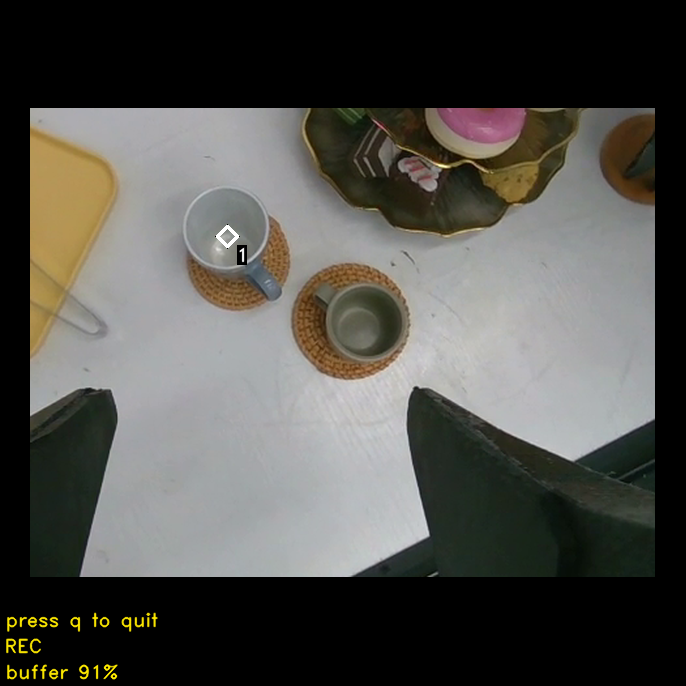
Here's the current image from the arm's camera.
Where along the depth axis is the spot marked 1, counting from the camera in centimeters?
51.5 cm
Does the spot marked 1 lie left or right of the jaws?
left
